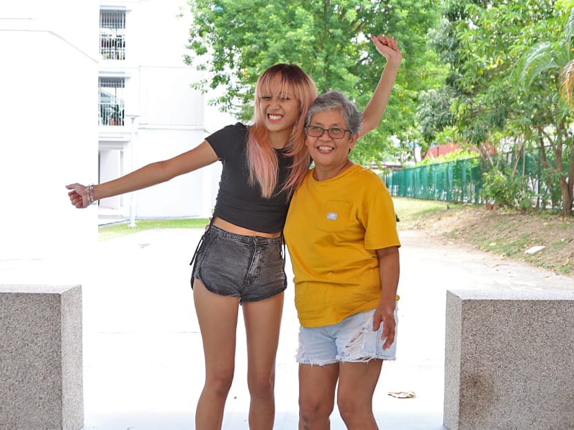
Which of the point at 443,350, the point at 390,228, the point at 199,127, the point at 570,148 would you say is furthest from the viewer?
the point at 199,127

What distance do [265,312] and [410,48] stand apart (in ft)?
67.5

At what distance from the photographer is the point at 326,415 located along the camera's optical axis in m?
2.82

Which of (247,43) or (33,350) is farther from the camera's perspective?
(247,43)

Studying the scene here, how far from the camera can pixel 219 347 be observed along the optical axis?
312cm

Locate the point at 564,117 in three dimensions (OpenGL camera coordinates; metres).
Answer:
(6.19, 2.17, -15.61)

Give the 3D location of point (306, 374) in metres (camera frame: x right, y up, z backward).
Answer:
(0.08, -0.65, -2.85)

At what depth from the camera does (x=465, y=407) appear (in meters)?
3.64

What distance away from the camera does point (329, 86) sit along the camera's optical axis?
21923 millimetres

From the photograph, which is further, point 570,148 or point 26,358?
point 570,148

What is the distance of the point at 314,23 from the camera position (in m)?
21.8

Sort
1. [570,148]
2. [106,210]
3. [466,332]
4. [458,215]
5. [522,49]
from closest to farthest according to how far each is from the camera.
[466,332] → [522,49] → [570,148] → [458,215] → [106,210]

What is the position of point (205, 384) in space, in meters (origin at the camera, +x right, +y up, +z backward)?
(-0.36, -0.77, -3.15)

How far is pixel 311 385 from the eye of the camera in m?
2.83

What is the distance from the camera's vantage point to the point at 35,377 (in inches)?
143

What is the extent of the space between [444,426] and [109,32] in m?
30.0

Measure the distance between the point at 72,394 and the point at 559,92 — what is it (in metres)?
9.22

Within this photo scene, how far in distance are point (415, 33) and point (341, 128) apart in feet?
68.2

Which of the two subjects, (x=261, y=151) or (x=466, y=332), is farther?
(x=466, y=332)

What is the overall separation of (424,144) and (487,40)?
21.1 metres

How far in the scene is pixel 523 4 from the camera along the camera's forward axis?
14604 millimetres

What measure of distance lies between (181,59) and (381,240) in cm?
2774

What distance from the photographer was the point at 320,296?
279 cm
